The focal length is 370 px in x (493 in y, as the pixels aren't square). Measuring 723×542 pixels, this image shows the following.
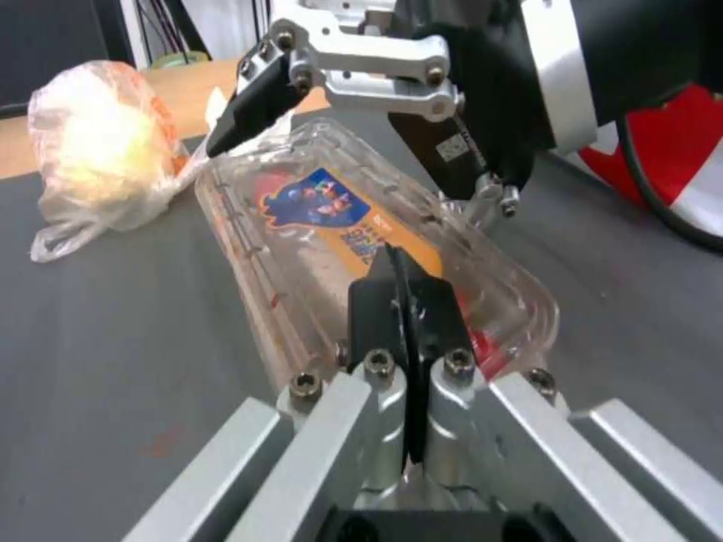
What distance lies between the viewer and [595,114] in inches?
4.62

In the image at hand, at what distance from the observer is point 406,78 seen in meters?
0.119

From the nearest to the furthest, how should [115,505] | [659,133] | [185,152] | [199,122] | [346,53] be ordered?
[346,53] < [115,505] < [659,133] < [185,152] < [199,122]

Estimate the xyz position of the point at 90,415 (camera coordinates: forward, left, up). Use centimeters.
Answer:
(16.4, 12.2, -4.9)

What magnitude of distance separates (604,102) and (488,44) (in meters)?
0.039

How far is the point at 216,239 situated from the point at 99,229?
83mm

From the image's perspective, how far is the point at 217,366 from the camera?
0.183 metres

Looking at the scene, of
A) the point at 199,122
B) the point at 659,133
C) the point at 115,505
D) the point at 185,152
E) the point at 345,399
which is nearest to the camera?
the point at 345,399

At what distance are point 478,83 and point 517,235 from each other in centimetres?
15.1

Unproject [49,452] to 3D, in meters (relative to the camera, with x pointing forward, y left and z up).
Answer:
(0.153, 0.132, -0.057)

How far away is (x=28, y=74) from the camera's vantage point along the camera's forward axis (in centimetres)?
40.1

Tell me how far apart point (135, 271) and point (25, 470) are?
0.102 meters

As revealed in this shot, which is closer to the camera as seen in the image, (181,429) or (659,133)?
(181,429)

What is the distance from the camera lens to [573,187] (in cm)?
30.5

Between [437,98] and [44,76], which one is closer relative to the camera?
[437,98]

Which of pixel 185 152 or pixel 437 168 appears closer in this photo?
pixel 437 168

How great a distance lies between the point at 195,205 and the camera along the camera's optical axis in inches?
11.10

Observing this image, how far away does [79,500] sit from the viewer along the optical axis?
0.461 feet

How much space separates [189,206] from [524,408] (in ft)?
0.885

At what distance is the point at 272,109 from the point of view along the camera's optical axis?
0.465ft

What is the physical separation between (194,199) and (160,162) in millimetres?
31

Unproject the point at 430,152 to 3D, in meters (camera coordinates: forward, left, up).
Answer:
(0.159, -0.030, 0.039)

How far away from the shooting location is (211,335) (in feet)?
0.643
